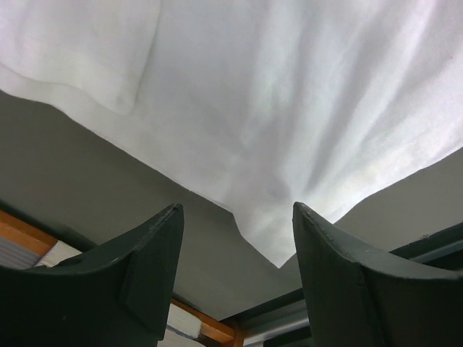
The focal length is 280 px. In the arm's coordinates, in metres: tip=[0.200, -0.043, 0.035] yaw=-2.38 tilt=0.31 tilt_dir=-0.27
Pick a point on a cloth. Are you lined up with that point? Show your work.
Cloth: pixel (268, 105)
Where the gripper would land: (244, 183)
Offset right in the picture ≈ 0.013 m
Offset up in the picture ≈ 0.051 m
Picture right, in the arm's axes = (cos(yaw), sin(yaw)) = (cos(-2.38), sin(-2.38)) = (-0.724, -0.690)
Picture up, in the arm's axes = (-sin(yaw), cos(yaw)) = (0.690, -0.724)
Move = offset right · picture right + offset up · picture up = 0.013 · (-0.724, -0.690) + 0.051 · (0.690, -0.724) = (0.026, -0.046) m
Goal = tip + move = (0.200, -0.043) + (0.026, -0.046) = (0.226, -0.089) m
Length of the move = √(0.026² + (-0.046)²) = 0.053 m
Lined up (within 0.02 m)? 0.053 ≥ 0.02, so no
